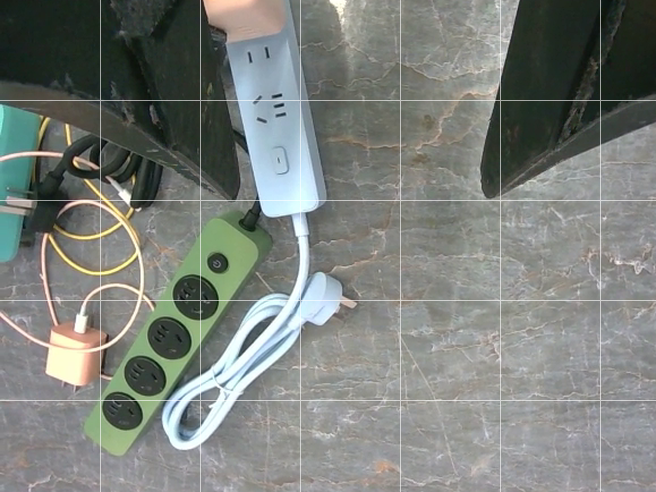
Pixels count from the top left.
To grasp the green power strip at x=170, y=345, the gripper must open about 47 millimeters.
